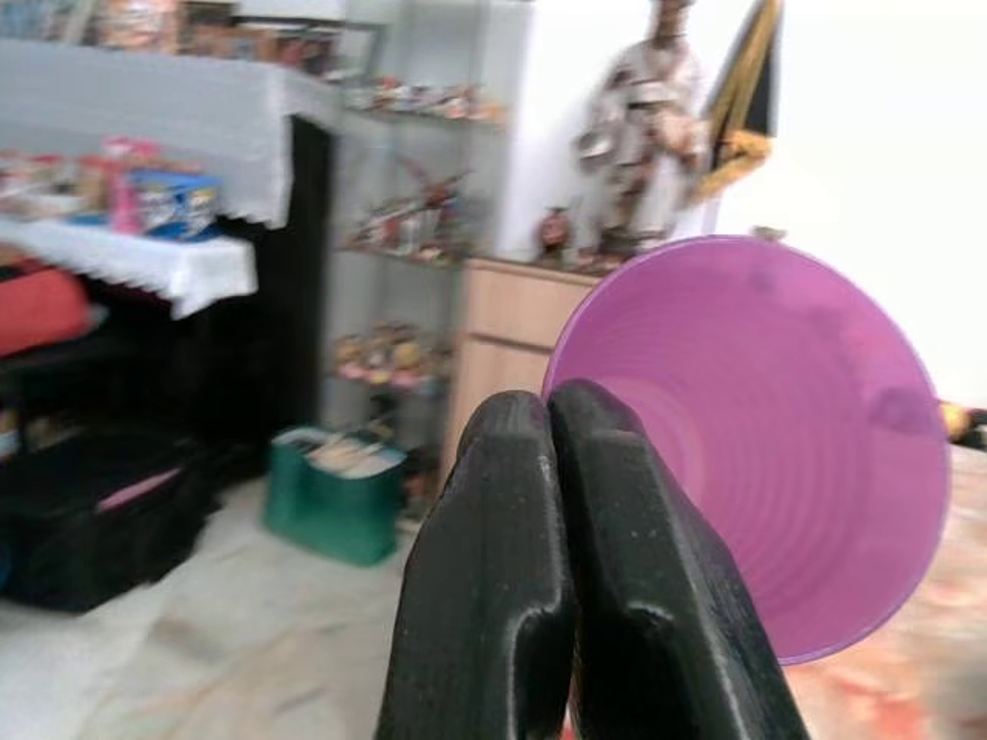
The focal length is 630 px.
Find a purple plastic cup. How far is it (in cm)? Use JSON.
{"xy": [776, 389], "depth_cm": 14.6}
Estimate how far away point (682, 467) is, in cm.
16.0
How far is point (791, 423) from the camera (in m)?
0.14
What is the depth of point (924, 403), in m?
0.12
